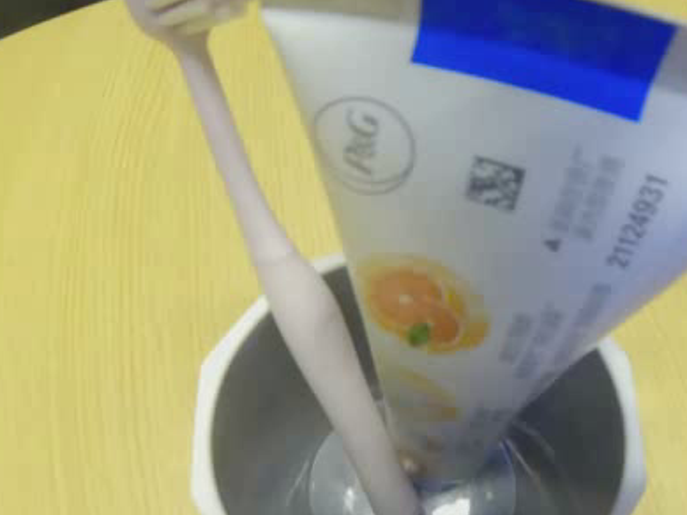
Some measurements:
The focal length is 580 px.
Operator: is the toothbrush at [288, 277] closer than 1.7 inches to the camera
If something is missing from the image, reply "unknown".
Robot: No.
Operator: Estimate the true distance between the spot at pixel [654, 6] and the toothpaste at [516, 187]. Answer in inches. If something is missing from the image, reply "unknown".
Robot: 18.7 inches.
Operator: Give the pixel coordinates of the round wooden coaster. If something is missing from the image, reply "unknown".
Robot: unknown
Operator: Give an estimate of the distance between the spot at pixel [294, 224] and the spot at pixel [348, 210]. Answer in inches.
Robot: 7.9 inches.
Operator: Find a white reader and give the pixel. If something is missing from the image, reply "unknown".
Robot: unknown
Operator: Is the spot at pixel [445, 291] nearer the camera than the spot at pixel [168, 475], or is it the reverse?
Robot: The spot at pixel [445, 291].
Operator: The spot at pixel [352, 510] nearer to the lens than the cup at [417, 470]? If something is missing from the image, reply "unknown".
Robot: No.
